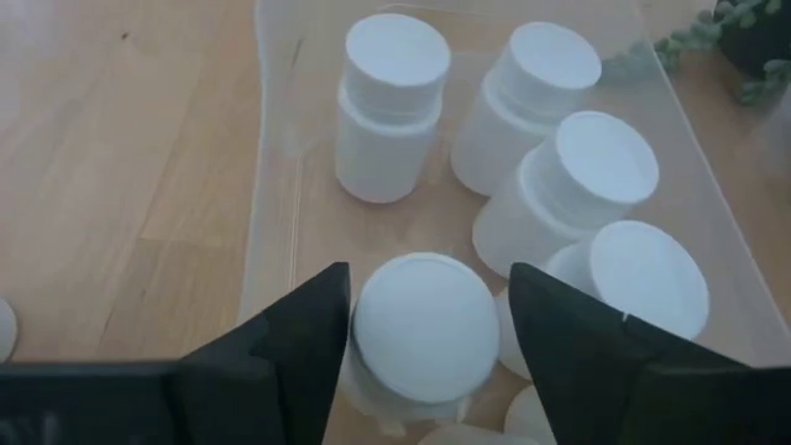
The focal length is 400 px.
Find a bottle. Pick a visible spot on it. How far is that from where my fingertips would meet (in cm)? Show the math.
Where the fingertips would meet: pixel (434, 291), depth ≈ 10.9 cm
Bottle: pixel (397, 48), depth ≈ 13.4 cm
Forward = object depth - fingertip depth = 13.4 - 10.9 = 2.5 cm
Right of the fingertips ≈ -1.0 cm
Down from the fingertips ≈ -7.7 cm
Straight-line distance = √(forward² + right² + down²) = √(2.5² + (-1.0)² + (-7.7)²) = 8.2 cm
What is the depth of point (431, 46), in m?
0.137
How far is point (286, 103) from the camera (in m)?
0.209
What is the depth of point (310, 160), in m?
0.196
